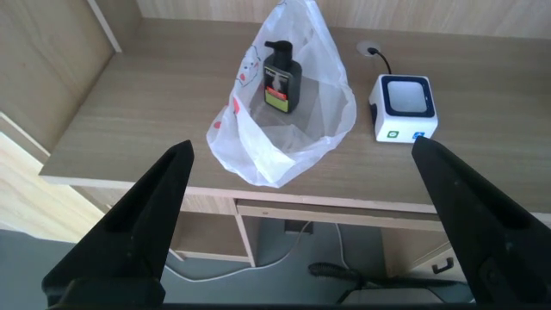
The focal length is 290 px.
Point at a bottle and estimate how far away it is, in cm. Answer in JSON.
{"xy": [281, 68], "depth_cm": 47.0}
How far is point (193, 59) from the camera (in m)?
0.637
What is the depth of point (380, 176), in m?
0.473
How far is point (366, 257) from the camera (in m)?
1.079
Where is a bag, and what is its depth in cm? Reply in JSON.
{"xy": [269, 143], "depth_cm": 39.6}
